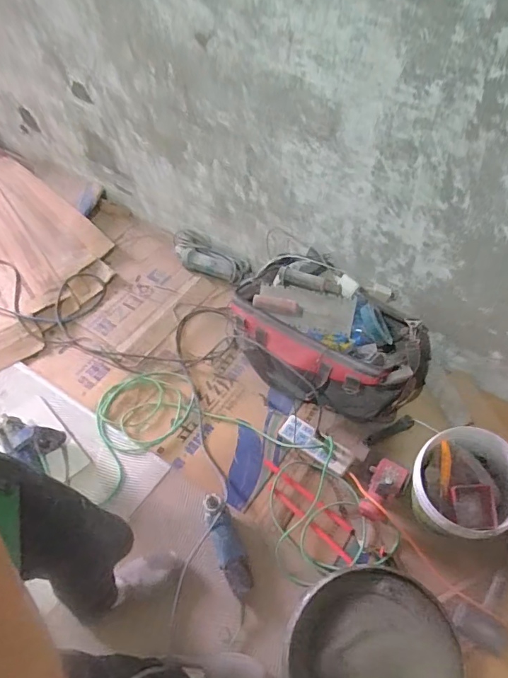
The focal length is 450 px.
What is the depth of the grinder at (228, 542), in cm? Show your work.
Endpoints: (208, 494), (244, 603)
Actual size ≈ 28.8 cm
Size in the image = √((244 − 208)² + (603 − 494)²) = 115 px
Depth = focal length × actual size / size in the image = 450 × 28.8 / 115 = 112.7 cm
